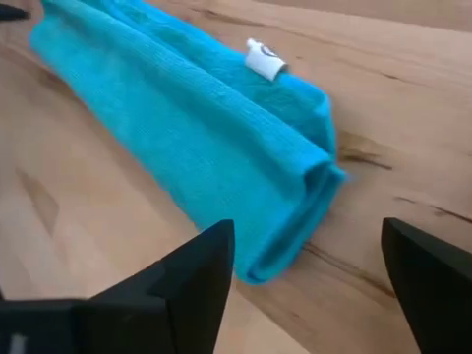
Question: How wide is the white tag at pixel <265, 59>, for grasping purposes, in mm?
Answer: My estimate is 12 mm.

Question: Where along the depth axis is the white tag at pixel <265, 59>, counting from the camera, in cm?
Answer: 14.7 cm, roughly.

